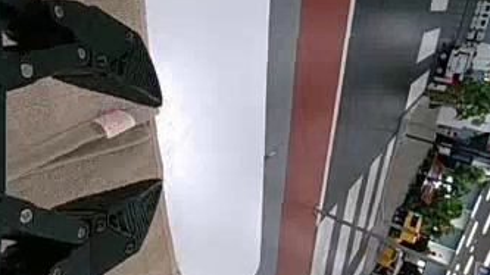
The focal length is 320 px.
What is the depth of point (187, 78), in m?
0.369
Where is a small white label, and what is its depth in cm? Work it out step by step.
Location: (116, 121)
Opposite edges: (103, 128), (129, 115)
Size in the image = √((129 − 103)² + (128 − 115)²) = 29 px
Physical size ≈ 2.7 cm
Distance = focal length × physical size ÷ size in the image = 320 × 2.7 ÷ 29 = 29.8 cm
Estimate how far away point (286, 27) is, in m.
1.996
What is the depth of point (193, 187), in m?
0.433
